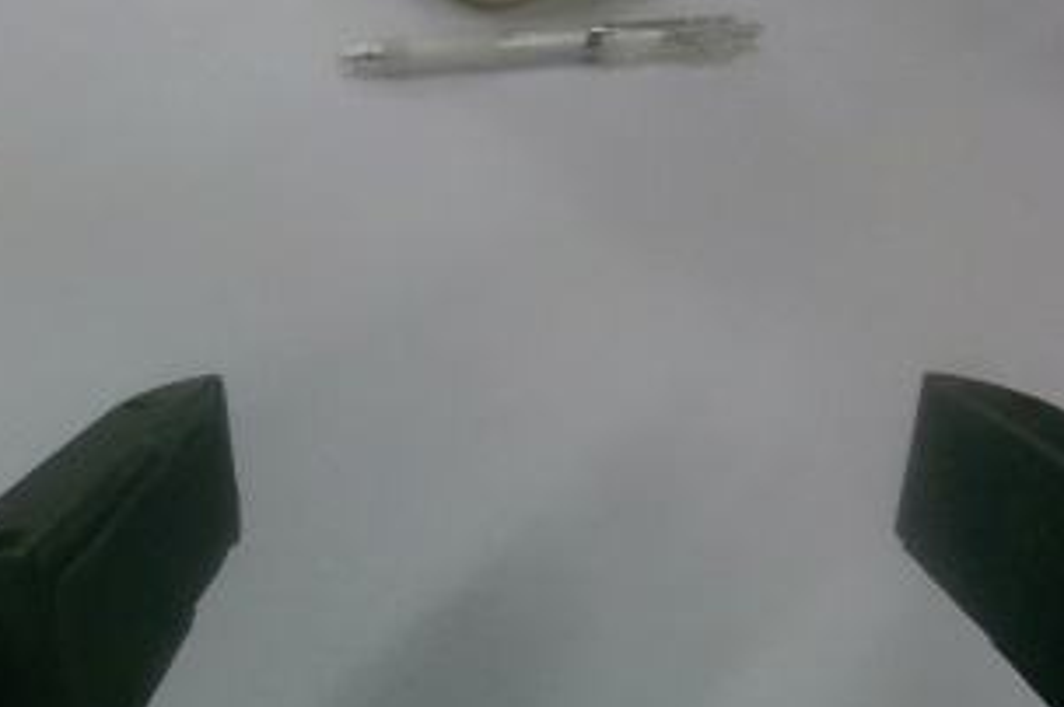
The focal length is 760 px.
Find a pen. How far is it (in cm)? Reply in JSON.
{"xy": [547, 50], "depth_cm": 26.4}
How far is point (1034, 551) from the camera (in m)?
0.074
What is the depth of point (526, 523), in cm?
16.1
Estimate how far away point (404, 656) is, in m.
0.144
